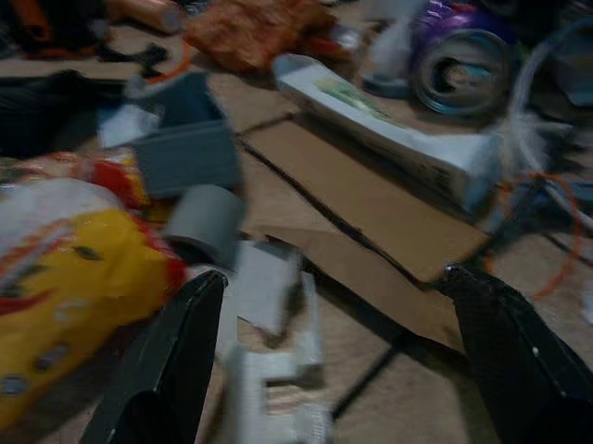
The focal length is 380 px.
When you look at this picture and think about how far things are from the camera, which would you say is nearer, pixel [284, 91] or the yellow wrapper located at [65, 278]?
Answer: the yellow wrapper located at [65, 278]
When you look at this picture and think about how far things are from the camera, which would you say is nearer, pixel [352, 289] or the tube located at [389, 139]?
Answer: pixel [352, 289]
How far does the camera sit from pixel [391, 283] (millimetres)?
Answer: 144 millimetres
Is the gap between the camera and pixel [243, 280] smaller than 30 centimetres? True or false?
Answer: true
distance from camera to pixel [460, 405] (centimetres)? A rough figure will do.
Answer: 12 centimetres
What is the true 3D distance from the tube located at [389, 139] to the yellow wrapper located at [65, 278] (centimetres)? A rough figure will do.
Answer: 14 centimetres
